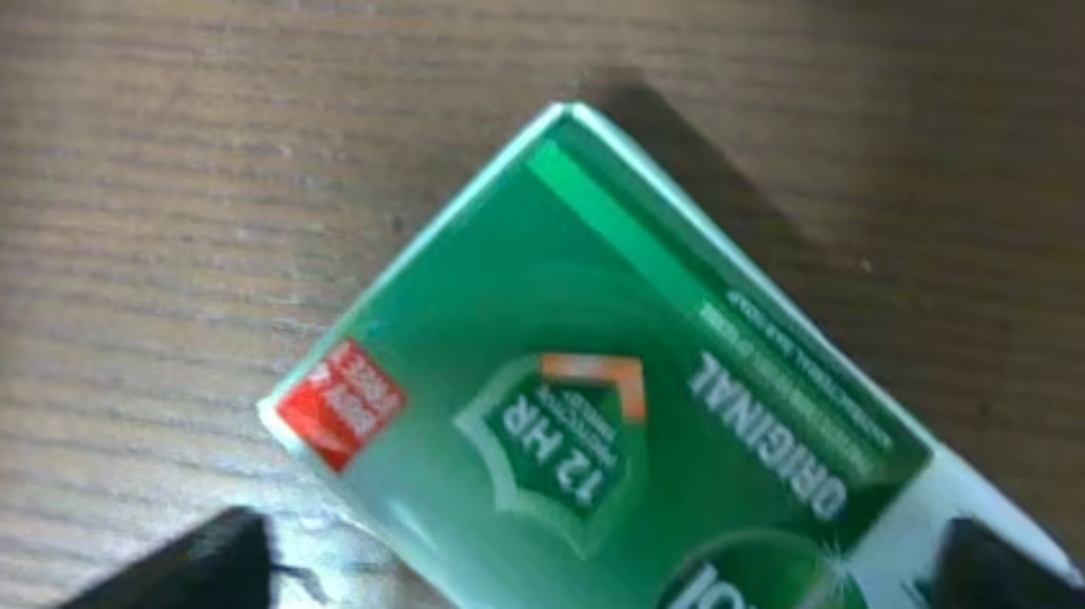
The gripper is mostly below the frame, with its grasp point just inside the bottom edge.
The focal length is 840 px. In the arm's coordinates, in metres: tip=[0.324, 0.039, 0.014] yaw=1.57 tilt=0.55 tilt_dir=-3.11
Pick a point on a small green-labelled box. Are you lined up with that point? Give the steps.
Small green-labelled box: pixel (577, 409)
Spot straight below the gripper: (592, 585)
Error right in the picture: about -0.002 m
Error up in the picture: about 0.020 m
Picture right, in the arm's axes = (cos(yaw), sin(yaw)) = (cos(1.57), sin(1.57)) = (0.001, 1.000)
Picture up, in the arm's axes = (-sin(yaw), cos(yaw)) = (-1.000, 0.001)
Move = error right * picture right + error up * picture up = -0.002 * (0.001, 1.000) + 0.020 * (-1.000, 0.001) = (-0.020, -0.002) m
Target = tip + move = (0.324, 0.039) + (-0.020, -0.002) = (0.304, 0.037) m
Distance to move = sqrt((-0.020)^2 + (-0.002)^2) = 0.02010 m
Lined up (within 0.02 m)? 0.02010 >= 0.02, so no
